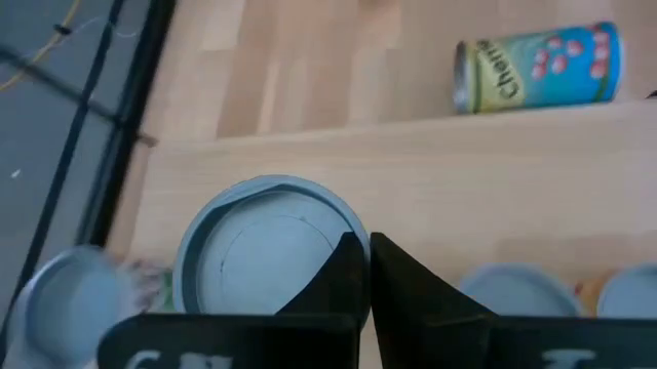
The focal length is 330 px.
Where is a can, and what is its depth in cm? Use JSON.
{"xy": [550, 68], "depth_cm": 22.6}
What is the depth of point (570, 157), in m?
0.222
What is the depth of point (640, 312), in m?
0.165
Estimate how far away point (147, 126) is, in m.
0.373
